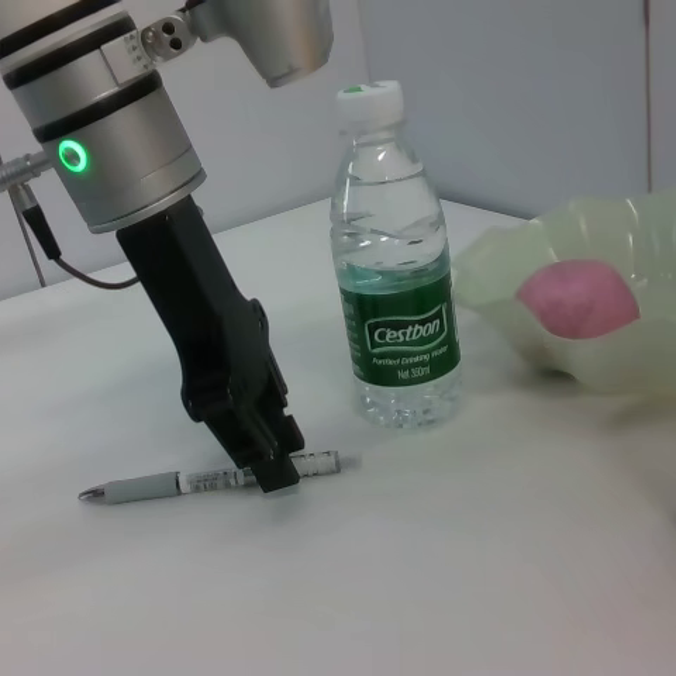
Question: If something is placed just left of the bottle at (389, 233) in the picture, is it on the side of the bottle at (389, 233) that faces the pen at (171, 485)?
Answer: yes

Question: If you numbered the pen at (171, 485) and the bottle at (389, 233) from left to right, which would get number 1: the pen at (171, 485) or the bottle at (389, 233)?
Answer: the pen

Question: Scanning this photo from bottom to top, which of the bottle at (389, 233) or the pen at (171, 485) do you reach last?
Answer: the bottle

